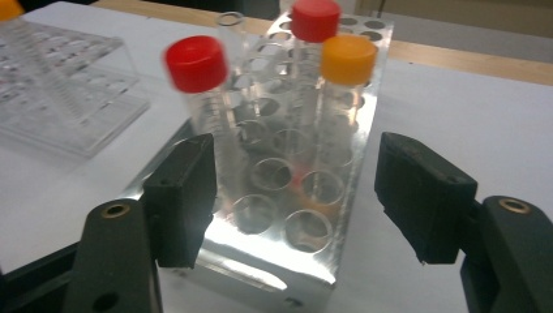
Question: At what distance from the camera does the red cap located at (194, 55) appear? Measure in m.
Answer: About 0.092 metres.

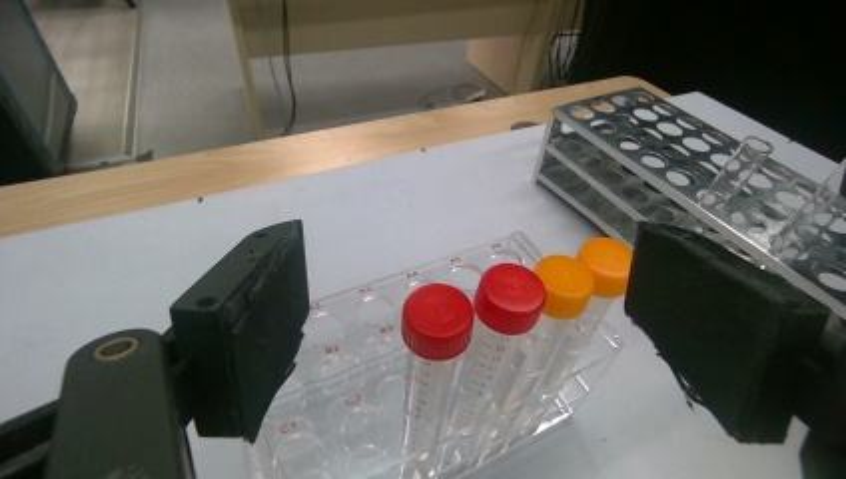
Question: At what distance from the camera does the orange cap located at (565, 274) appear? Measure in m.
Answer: About 0.145 metres.

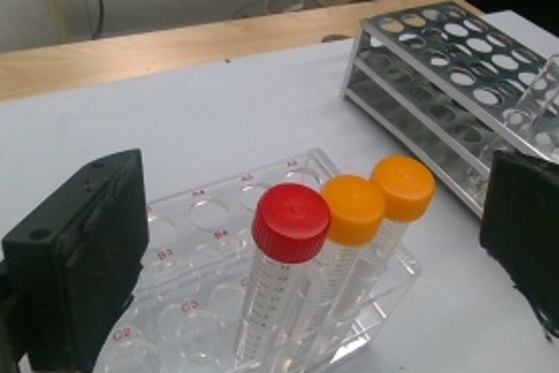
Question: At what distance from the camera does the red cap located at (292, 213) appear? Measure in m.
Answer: About 0.120 metres.

